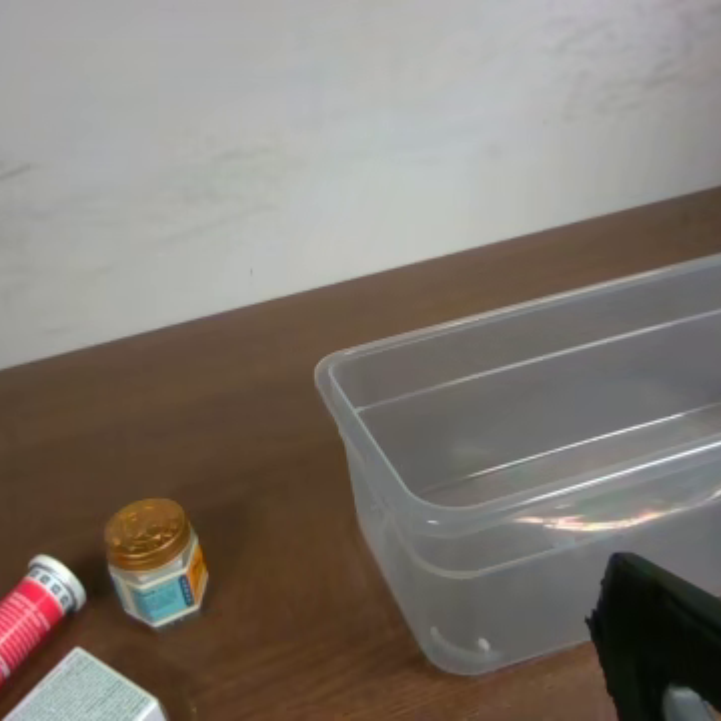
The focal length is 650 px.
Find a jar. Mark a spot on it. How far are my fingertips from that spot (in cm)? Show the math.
Where the fingertips would meet: pixel (282, 592), depth ~ 9.5 cm
Jar: pixel (153, 565), depth ~ 29.3 cm
Forward = object depth - fingertip depth = 29.3 - 9.5 = 19.8 cm
Right of the fingertips ~ -6.0 cm
Down from the fingertips ~ 5.8 cm
Distance = sqrt(forward**2 + right**2 + down**2) = sqrt(19.8**2 + (-6.0)**2 + 5.8**2) = 21.5 cm
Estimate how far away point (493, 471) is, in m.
0.372
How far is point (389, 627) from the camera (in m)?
0.296
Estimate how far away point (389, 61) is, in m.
0.591
